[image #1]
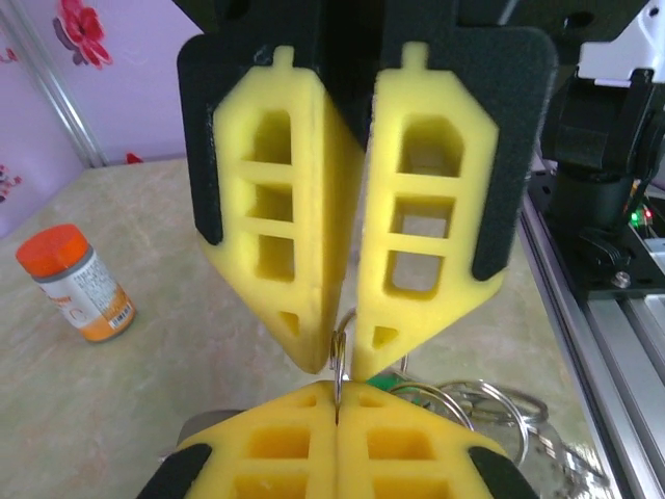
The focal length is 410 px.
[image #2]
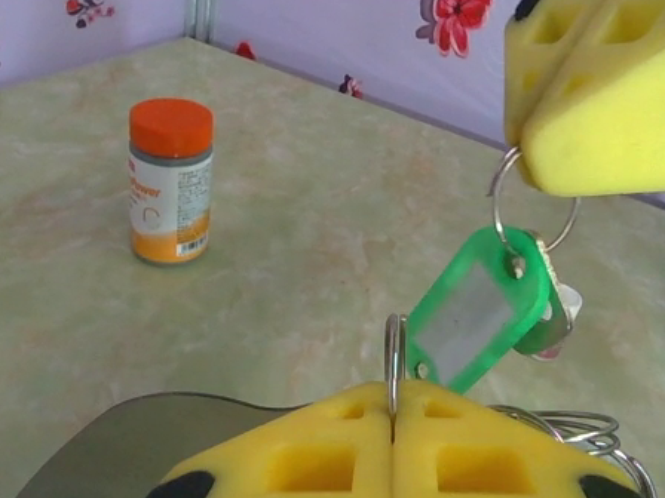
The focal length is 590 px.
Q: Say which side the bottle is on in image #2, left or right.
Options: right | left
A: left
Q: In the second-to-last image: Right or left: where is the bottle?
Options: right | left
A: left
